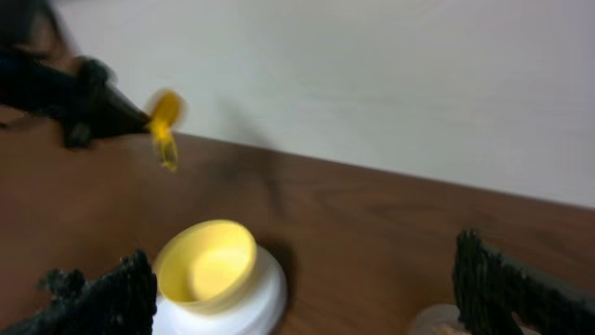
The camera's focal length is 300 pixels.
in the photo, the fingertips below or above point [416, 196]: Below.
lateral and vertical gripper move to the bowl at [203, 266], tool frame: 12.4 cm to the left, then 21.8 cm down.
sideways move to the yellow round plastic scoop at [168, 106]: 17.7 cm to the left.
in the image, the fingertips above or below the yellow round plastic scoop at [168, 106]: Below.
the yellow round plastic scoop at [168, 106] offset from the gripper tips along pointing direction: 34.1 cm.
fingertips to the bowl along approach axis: 23.7 cm.
